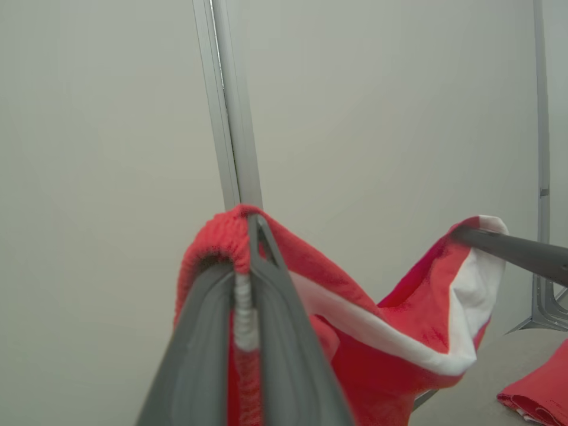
The spot at (502,126) lies at a distance from the folded red shirt at (564,384) of about 0.652 m.
In camera coordinates, the spot at (174,142) has a depth of 0.417 m.
Looking through the camera, the folded red shirt at (564,384) is about 0.437 m away.
The spot at (6,335) lies at roughly 0.326 m from the camera.
A straight line from the spot at (174,142) to the spot at (6,335) would be 0.336 m long.
Comparing the spot at (502,126) and the spot at (9,350), the smaller distance from the camera belongs to the spot at (9,350).
The distance of the spot at (67,218) from the spot at (36,147) is about 0.099 m.
